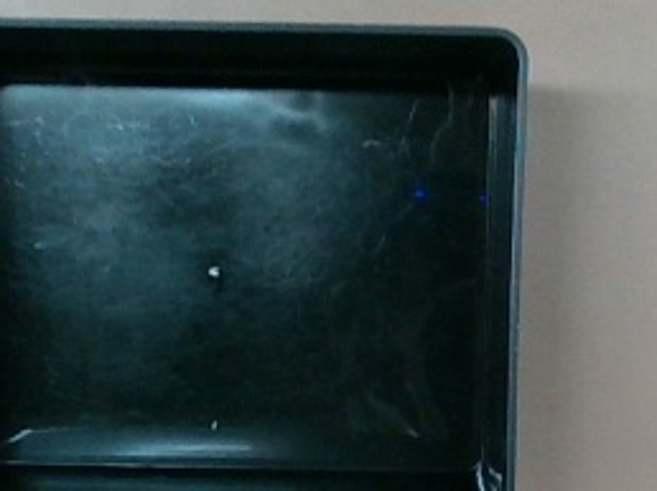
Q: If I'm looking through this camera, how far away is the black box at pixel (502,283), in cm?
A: The distance between the camera and the black box at pixel (502,283) comes out to 49.4 cm.
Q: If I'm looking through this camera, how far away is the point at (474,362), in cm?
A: The distance between the camera and the point at (474,362) comes out to 54.7 cm.
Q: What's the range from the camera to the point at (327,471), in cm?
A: From the lens, the point at (327,471) is about 56.1 cm away.
